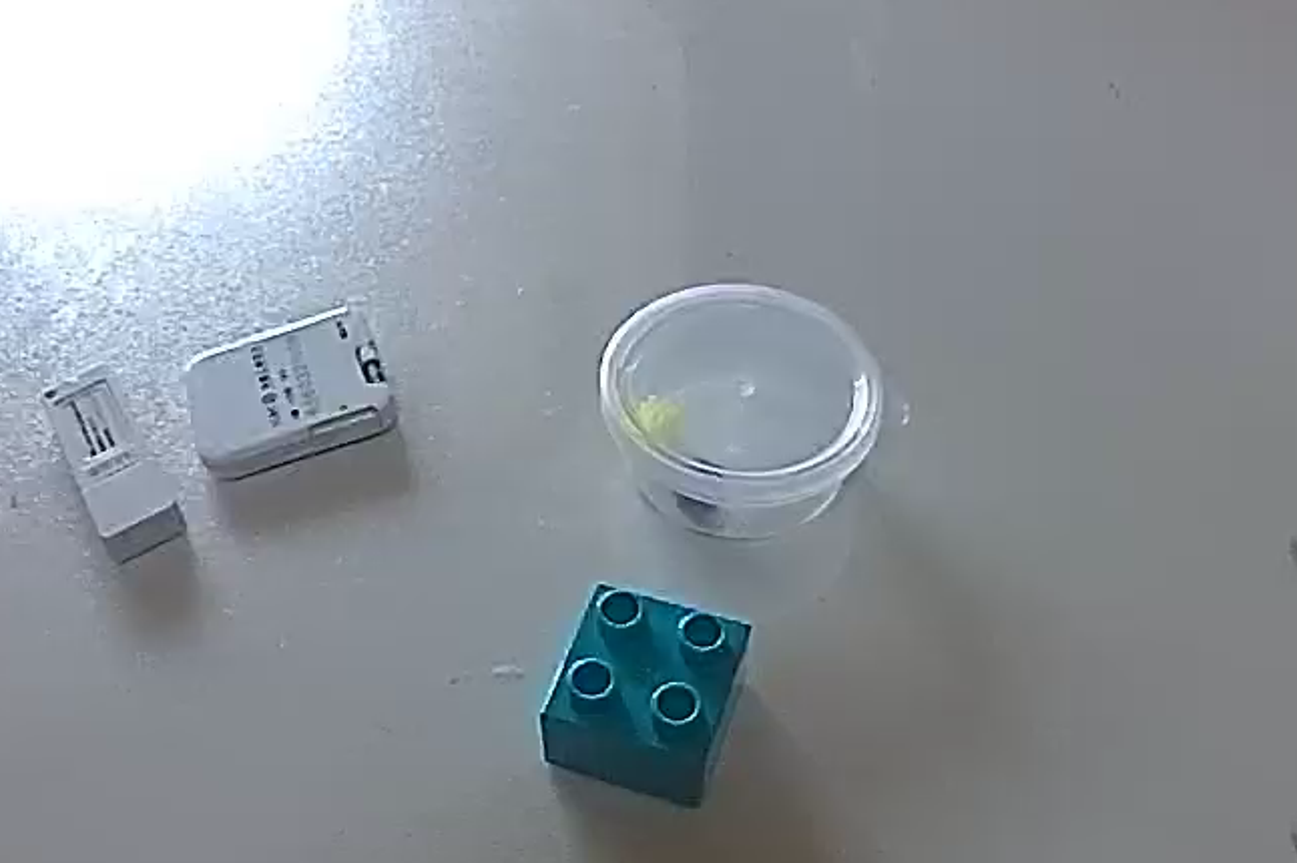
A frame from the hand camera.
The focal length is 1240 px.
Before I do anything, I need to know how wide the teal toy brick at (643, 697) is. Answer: 1.3 inches
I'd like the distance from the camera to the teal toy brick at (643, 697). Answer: 8.7 inches
